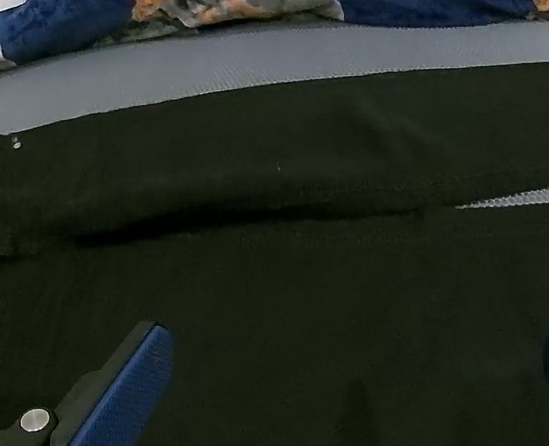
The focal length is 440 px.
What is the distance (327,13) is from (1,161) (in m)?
0.433

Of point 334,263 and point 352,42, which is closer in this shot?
point 334,263

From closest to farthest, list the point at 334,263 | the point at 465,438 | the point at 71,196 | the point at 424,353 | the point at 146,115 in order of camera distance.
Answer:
the point at 465,438
the point at 424,353
the point at 334,263
the point at 71,196
the point at 146,115

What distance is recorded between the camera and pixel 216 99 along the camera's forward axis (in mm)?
438

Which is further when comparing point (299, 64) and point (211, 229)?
point (299, 64)

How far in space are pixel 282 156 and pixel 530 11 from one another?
428 millimetres

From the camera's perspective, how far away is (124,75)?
20.18 inches

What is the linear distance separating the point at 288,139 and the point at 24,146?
1.001 ft

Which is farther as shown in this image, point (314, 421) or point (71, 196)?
point (71, 196)

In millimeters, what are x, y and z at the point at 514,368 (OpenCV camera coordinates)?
(134, 87, 218)

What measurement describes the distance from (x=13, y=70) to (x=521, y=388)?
77.6 cm

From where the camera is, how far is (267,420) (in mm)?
227

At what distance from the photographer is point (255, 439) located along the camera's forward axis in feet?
0.725

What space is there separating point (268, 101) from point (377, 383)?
28.7cm

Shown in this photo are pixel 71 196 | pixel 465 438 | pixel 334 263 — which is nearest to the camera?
pixel 465 438

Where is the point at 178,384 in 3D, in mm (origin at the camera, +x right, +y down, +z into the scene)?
(-60, 95, 249)

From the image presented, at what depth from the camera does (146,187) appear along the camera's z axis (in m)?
0.335

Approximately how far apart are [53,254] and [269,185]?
0.184 meters

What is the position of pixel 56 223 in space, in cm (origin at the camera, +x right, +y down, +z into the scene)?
(-17.7, 0.3, 32.5)

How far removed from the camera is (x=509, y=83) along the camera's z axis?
0.394 metres

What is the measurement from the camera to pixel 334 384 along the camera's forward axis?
235 millimetres

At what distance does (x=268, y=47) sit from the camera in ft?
1.647

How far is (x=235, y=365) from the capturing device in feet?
0.826
